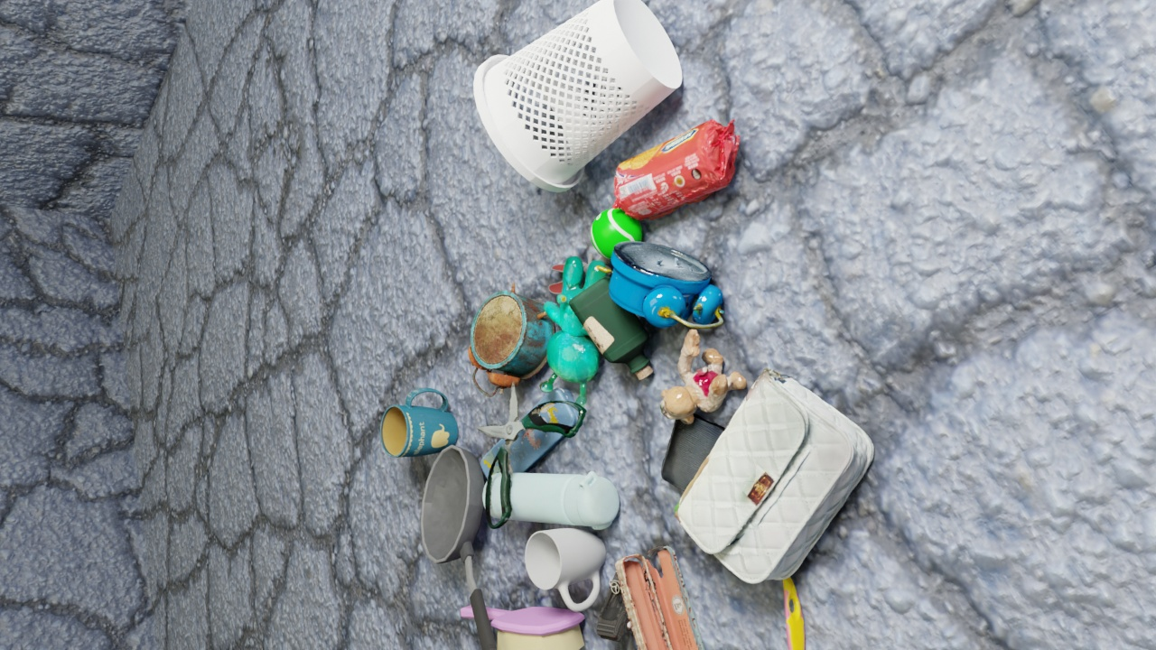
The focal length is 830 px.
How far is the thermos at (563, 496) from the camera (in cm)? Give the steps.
Opposite edges: (491, 500), (619, 500)
Real span parallel to the image plane ≈ 17.1 cm
Span in pixels = 619 - 491 = 128 px
Distance from the camera = focal length * real span / span in pixels = 830 * 17.1 / 128 = 110.9 cm
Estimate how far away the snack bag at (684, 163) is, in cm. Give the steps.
Opposite edges: (612, 204), (739, 143)
Real span parallel to the image plane ≈ 16.5 cm
Span in pixels = sqrt((739 - 612)^2 + (204 - 143)^2) = 141 px
Distance from the camera = focal length * real span / span in pixels = 830 * 16.5 / 141 = 97.1 cm
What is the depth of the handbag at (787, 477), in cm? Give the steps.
Opposite edges: (833, 406), (722, 563)
Real span parallel to the image plane ≈ 19.7 cm
Span in pixels = sqrt((833 - 722)^2 + (563 - 406)^2) = 192 px
Distance from the camera = focal length * real span / span in pixels = 830 * 19.7 / 192 = 85.2 cm
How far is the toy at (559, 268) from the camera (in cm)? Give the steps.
Opposite edges: (548, 287), (611, 270)
Real span parallel to the image plane ≈ 8.8 cm
Span in pixels = sqrt((611 - 548)^2 + (287 - 270)^2) = 65 px
Distance from the camera = focal length * real span / span in pixels = 830 * 8.8 / 65 = 112.4 cm
